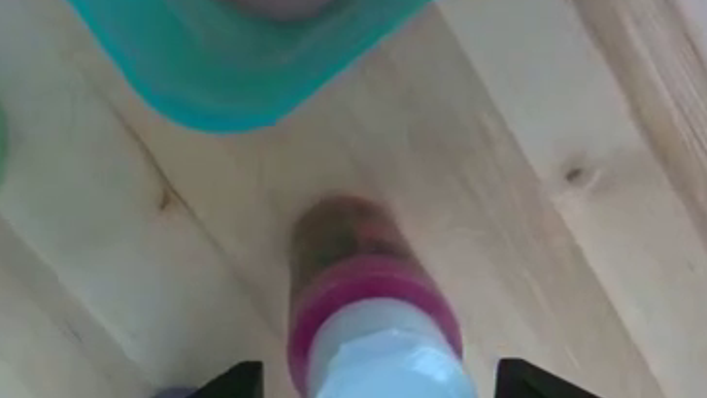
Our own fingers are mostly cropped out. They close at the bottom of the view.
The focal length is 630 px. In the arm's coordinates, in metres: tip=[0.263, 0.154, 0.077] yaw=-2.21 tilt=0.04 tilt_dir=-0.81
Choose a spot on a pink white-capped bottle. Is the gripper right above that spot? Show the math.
Pink white-capped bottle: at (373, 360)
Spot straight below the gripper: (396, 391)
Error right in the picture ≈ -0.005 m
Error up in the picture ≈ 0.011 m
Picture right, in the arm's axes = (cos(yaw), sin(yaw)) = (cos(-2.21), sin(-2.21)) = (-0.597, -0.803)
Picture up, in the arm's axes = (-sin(yaw), cos(yaw)) = (0.803, -0.597)
Move = error right · picture right + error up · picture up = -0.005 · (-0.597, -0.803) + 0.011 · (0.803, -0.597) = (0.012, -0.003) m
Goal = tip + move = (0.263, 0.154) + (0.012, -0.003) = (0.275, 0.151) m
Length of the move = √(0.012² + (-0.003)²) = 0.012 m
Lined up (within 0.02 m)? 0.012 < 0.02, so yes
